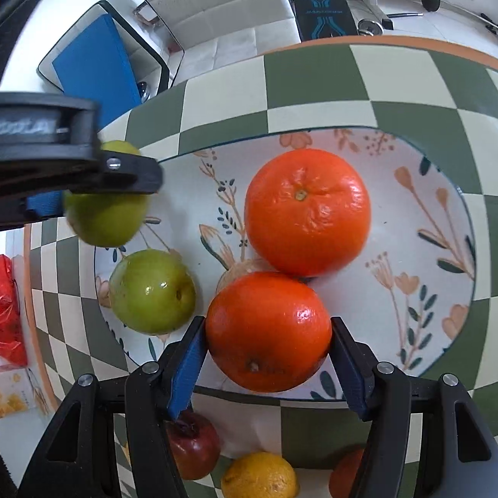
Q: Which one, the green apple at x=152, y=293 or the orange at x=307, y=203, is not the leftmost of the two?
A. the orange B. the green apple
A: A
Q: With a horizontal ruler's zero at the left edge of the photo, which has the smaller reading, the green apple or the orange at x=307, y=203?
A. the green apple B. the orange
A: A
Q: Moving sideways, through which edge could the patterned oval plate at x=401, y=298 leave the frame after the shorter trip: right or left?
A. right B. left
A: A
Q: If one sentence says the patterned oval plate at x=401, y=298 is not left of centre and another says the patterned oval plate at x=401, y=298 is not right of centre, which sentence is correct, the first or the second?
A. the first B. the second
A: A
